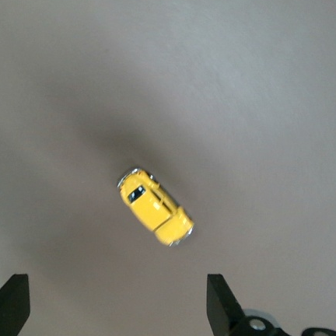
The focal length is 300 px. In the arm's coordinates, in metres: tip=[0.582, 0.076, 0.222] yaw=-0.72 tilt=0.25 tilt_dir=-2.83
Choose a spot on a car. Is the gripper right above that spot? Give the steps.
Car: pixel (156, 206)
Where the gripper would land: (152, 160)
Error right in the picture ≈ 0.007 m
Error up in the picture ≈ -0.049 m
Picture right, in the arm's axes = (cos(yaw), sin(yaw)) = (cos(-0.72), sin(-0.72)) = (0.752, -0.659)
Picture up, in the arm's axes = (-sin(yaw), cos(yaw)) = (0.659, 0.752)
Move = error right · picture right + error up · picture up = 0.007 · (0.752, -0.659) + (-0.049) · (0.659, 0.752) = (-0.027, -0.041) m
Target = tip + move = (0.582, 0.076) + (-0.027, -0.041) = (0.555, 0.035) m
Length of the move = √((-0.027)² + (-0.041)²) = 0.049 m
Lined up (within 0.02 m)? 0.049 ≥ 0.02, so no
